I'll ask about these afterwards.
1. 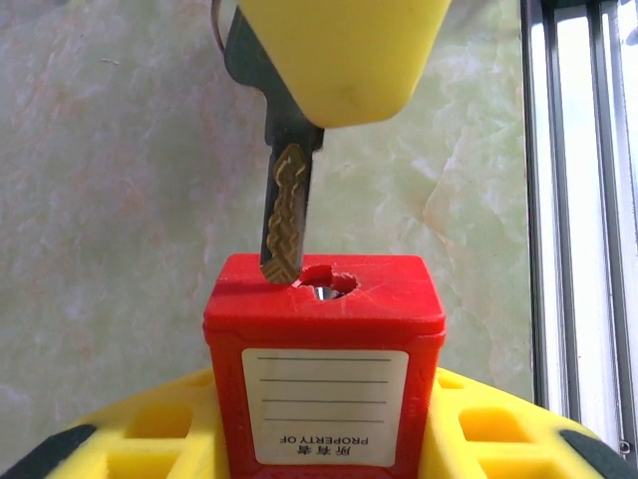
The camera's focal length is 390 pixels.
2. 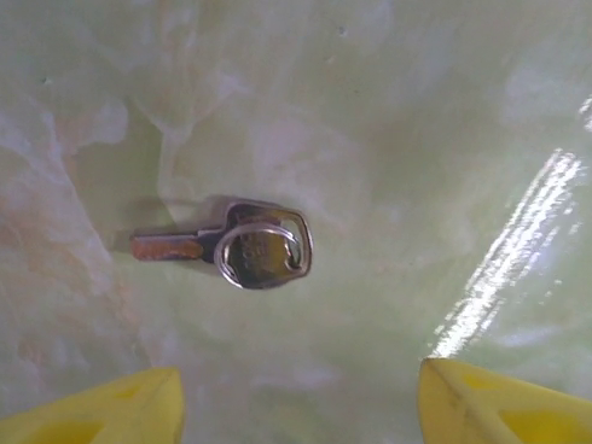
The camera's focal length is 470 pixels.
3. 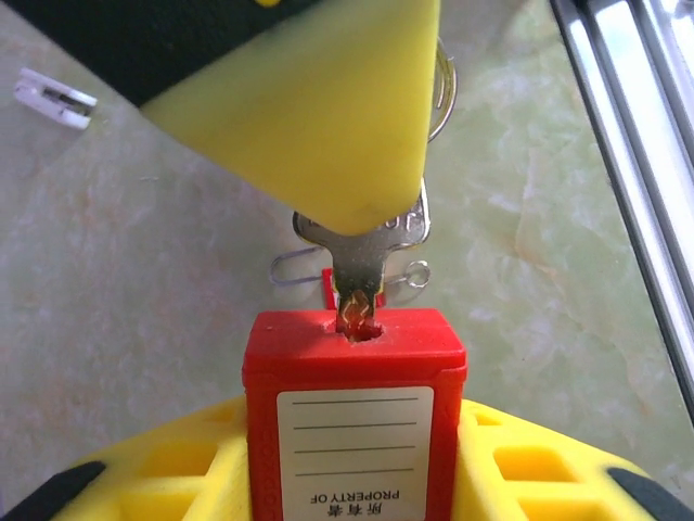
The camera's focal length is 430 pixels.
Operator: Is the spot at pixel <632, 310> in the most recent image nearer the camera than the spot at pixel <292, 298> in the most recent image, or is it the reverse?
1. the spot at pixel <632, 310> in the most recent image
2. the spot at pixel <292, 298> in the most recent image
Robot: 1.
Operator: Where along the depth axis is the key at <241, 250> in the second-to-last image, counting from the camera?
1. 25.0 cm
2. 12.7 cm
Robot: 2.
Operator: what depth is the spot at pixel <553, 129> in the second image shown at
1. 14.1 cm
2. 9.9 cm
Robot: 2.
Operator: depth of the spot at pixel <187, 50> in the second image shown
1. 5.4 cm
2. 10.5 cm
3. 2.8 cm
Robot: 2.
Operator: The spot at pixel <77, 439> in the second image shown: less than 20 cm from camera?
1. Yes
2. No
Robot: 1.
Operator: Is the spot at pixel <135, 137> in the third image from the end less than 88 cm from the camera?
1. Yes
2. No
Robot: 1.
